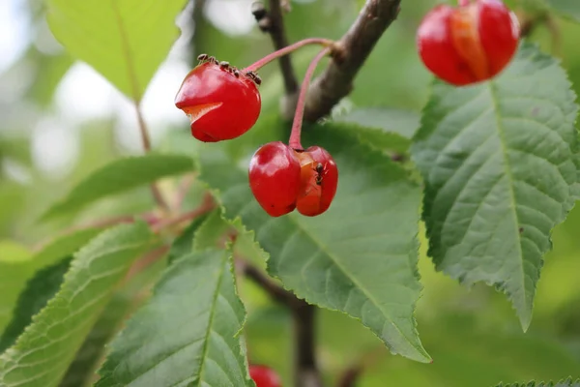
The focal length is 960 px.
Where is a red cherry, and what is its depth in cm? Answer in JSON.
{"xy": [218, 101], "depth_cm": 20.2}
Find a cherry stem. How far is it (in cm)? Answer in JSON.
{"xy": [303, 101], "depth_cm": 22.2}
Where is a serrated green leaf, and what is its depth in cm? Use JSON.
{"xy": [499, 174], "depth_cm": 23.9}
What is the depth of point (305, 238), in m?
0.24
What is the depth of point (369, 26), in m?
0.22
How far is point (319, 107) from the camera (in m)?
0.25
